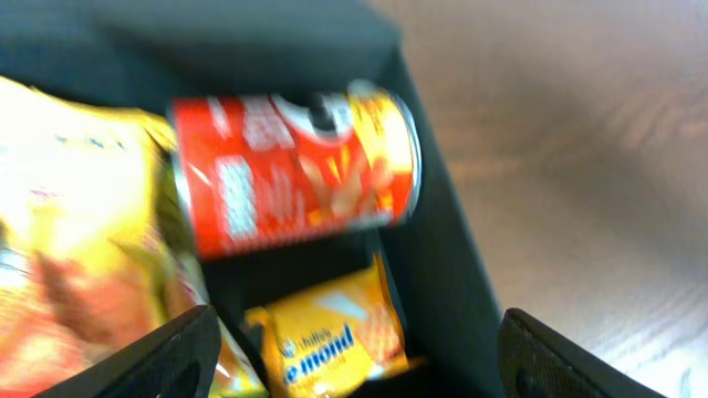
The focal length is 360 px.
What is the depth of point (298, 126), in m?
0.146
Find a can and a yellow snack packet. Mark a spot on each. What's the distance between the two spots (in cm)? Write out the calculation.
Can: at (299, 166), depth ≈ 14.2 cm
Yellow snack packet: at (333, 332), depth ≈ 16.2 cm
Difference in the image plane ≈ 7.4 cm
Depth difference = 16.2 - 14.2 = 2.0 cm
Distance = √(difference in the image plane² + depth difference²) = √(7.4² + 2.0²) = 7.7 cm
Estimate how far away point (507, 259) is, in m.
0.251
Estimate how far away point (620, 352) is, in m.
0.257
